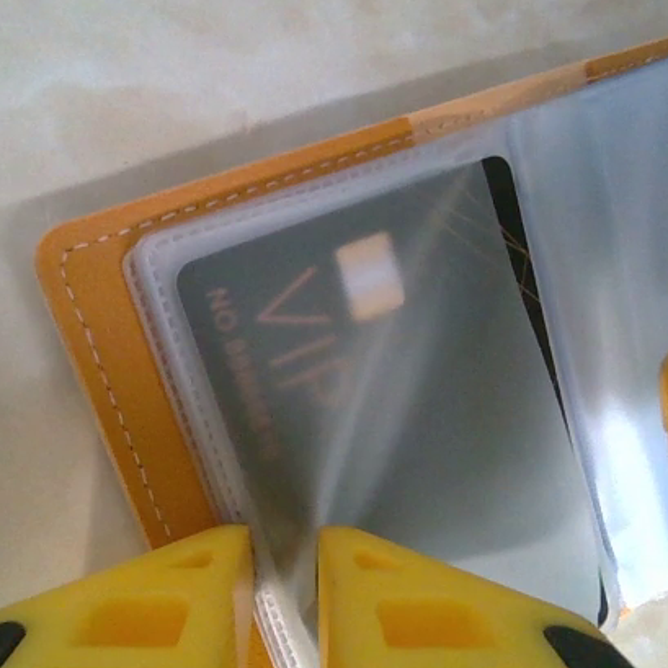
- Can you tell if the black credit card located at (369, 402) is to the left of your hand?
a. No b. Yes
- a
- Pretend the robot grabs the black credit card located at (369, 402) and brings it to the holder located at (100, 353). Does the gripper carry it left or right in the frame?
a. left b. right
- a
